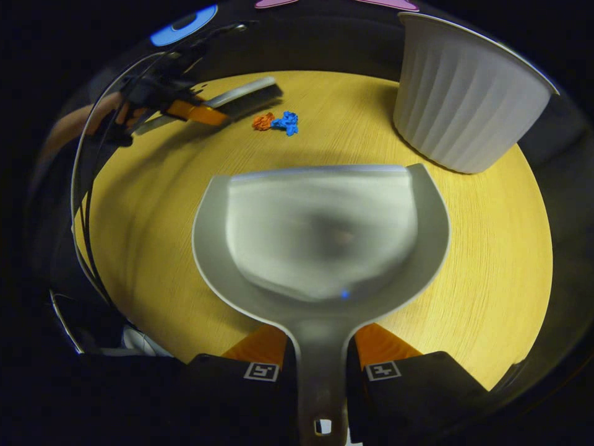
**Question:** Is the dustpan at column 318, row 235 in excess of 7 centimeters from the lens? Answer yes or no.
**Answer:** Yes

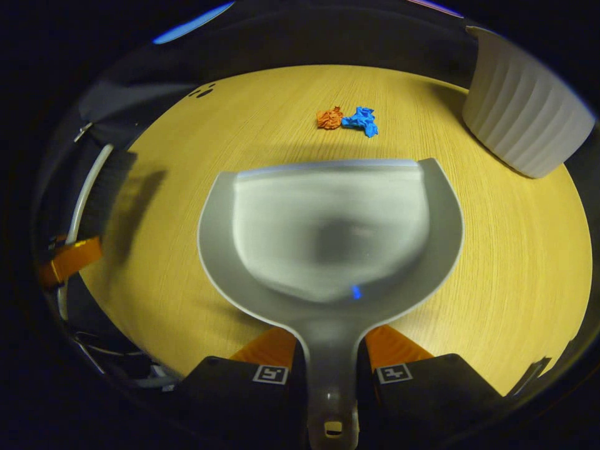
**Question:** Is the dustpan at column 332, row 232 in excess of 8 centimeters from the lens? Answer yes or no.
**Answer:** Yes

